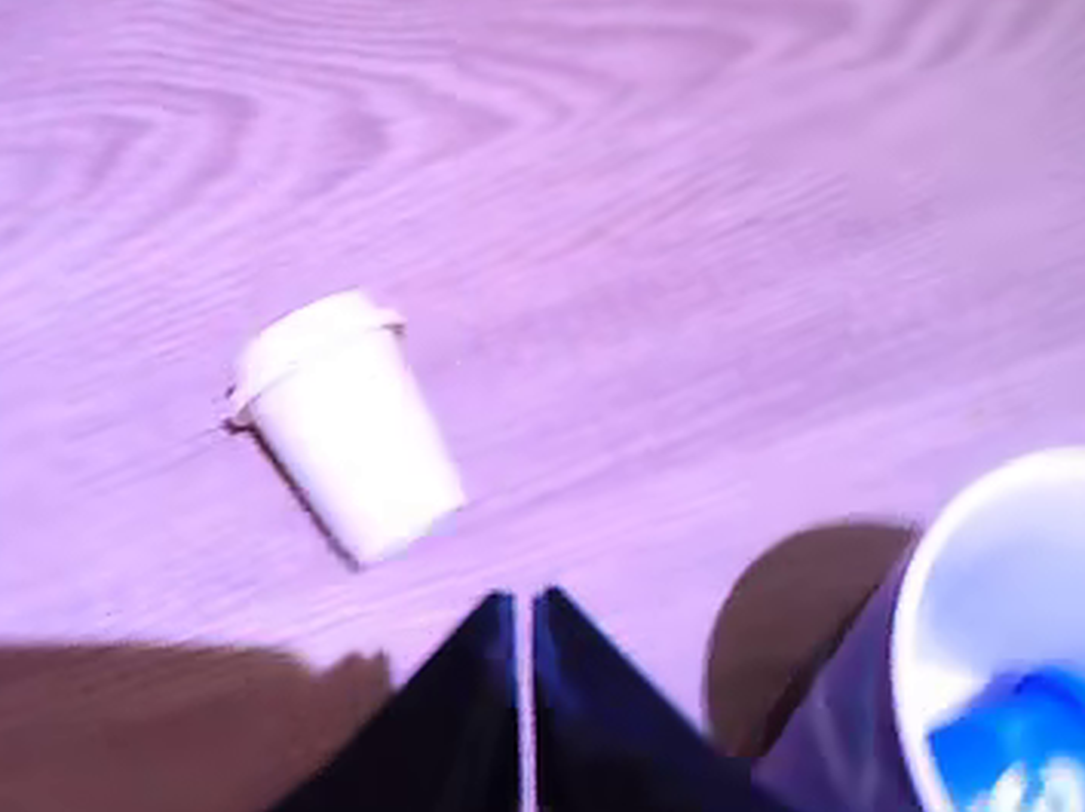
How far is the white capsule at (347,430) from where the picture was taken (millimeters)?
Around 248mm
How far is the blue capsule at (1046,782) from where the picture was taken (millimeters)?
Around 226mm
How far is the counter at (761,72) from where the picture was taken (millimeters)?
Around 348mm
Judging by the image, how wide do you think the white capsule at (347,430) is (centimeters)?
Around 3cm
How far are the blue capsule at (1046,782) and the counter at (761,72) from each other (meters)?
Around 0.19m
